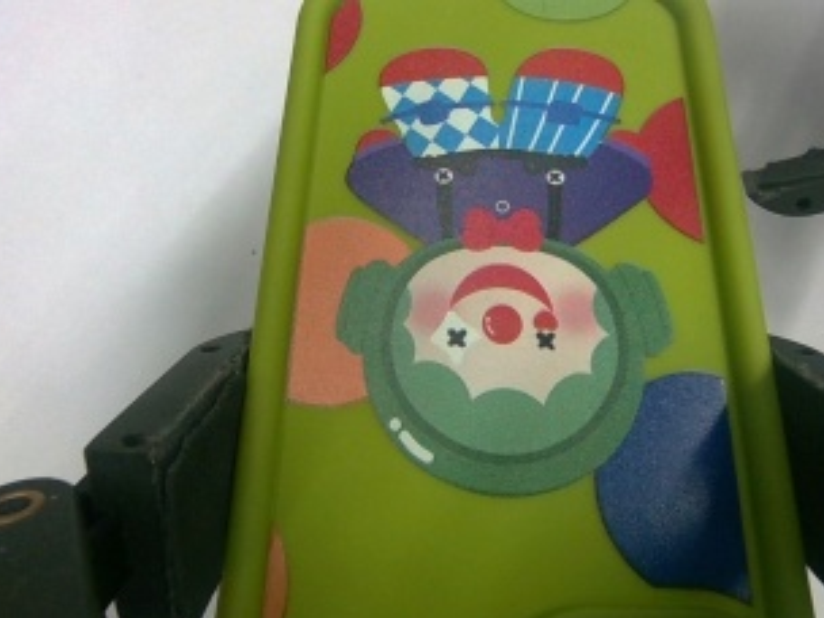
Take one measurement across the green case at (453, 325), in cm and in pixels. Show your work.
Real span: about 6.4 cm
Endpoints: (256, 325), (763, 325)
Span in pixels = 763 - 256 = 507 px
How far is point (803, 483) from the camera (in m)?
0.068
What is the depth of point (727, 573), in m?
0.065
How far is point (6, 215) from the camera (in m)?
0.171
